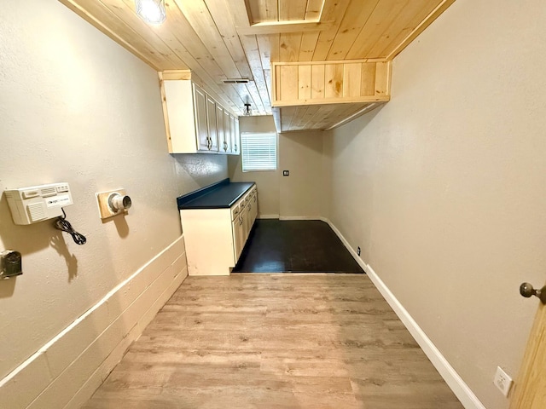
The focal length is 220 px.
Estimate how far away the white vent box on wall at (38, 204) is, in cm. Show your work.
Endpoints: (8, 207), (72, 198)
True size ≈ 29.3 cm
Size in the image = sqrt((72 - 8)^2 + (207 - 198)^2) = 65 px
Distance = focal length * true size / size in the image = 220 * 29.3 / 65 = 99.2 cm
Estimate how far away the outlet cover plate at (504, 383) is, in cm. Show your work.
Endpoints: (497, 365), (506, 396)
True size ≈ 14.8 cm
Size in the image = sqrt((506 - 497)^2 + (396 - 365)^2) = 32 px
Distance = focal length * true size / size in the image = 220 * 14.8 / 32 = 101.8 cm
